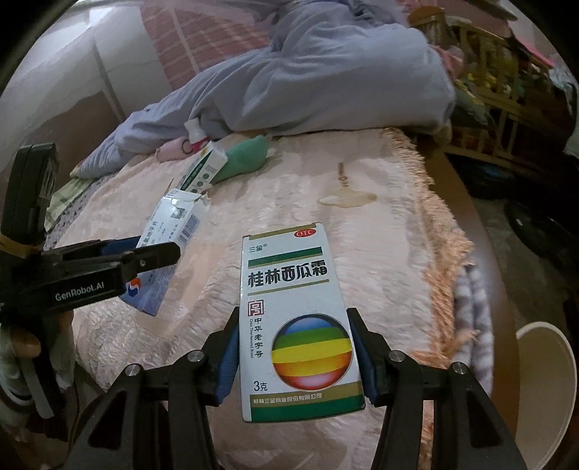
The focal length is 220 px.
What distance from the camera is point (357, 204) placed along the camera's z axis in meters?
0.243

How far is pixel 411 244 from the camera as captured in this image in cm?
19.4

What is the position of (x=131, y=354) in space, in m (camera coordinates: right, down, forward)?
(-0.183, 0.113, 0.189)

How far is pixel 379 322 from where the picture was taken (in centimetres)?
15.7

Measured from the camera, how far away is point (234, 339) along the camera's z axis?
8.9 cm

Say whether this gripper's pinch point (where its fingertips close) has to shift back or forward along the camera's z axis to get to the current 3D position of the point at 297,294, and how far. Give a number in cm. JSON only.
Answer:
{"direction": "back", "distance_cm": 2.8}

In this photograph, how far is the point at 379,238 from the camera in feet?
0.678

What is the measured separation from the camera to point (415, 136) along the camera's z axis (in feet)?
1.037

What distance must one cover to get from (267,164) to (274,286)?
319 millimetres

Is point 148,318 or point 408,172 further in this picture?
point 408,172

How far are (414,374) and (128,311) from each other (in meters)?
0.317

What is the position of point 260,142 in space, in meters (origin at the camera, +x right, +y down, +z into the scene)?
(-0.053, -0.193, 0.344)

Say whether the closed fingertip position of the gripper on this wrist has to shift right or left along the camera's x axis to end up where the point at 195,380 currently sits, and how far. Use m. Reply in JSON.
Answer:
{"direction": "left", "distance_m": 0.034}

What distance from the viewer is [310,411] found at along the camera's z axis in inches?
2.73

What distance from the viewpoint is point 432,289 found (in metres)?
0.154

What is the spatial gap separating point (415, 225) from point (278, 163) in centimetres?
24.9

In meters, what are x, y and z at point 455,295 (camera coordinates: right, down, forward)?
(0.130, 0.031, 0.140)

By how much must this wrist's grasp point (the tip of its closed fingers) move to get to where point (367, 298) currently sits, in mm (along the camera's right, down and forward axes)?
(60, -2, 41)

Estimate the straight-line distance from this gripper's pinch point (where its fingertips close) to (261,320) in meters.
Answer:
0.038

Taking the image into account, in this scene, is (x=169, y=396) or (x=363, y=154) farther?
(x=363, y=154)

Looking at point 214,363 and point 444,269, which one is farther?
point 444,269

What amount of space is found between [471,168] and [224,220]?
1060 mm

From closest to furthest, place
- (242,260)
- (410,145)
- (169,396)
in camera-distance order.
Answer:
(169,396) < (242,260) < (410,145)

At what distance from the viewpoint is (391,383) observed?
63 mm

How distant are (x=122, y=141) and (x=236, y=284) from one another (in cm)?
88.5

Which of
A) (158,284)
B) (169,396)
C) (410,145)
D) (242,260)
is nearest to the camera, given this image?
(169,396)

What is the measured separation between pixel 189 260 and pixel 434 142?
46.0cm
